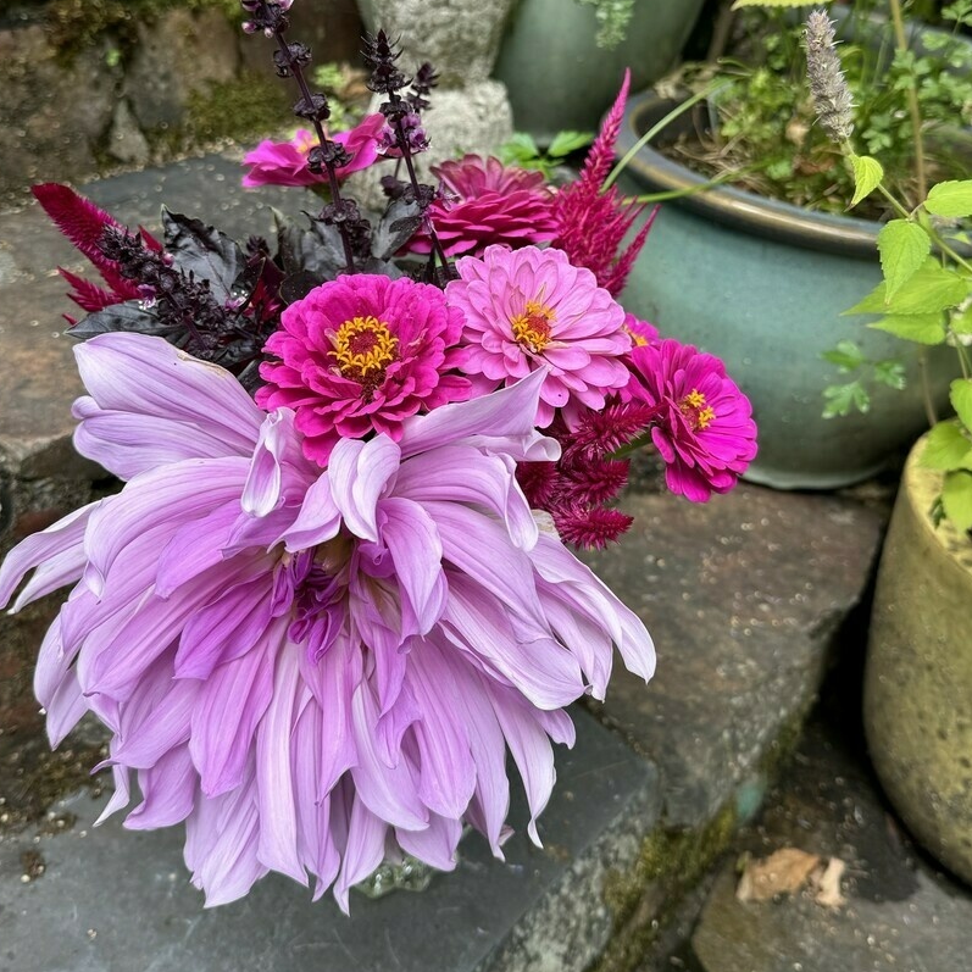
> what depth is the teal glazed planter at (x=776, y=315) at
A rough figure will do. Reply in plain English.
In camera coordinates, the teal glazed planter at (x=776, y=315) has a depth of 98 cm.
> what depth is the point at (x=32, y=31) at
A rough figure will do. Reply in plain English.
In camera coordinates, the point at (x=32, y=31) has a depth of 95 cm.
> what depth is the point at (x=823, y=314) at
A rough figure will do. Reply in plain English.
In camera coordinates, the point at (x=823, y=314) has a depth of 97 cm.
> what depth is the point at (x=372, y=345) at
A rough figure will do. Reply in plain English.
In camera coordinates, the point at (x=372, y=345) has a depth of 55 cm.
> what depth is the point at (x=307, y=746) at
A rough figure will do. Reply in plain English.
In camera coordinates, the point at (x=307, y=746) has a depth of 57 cm.
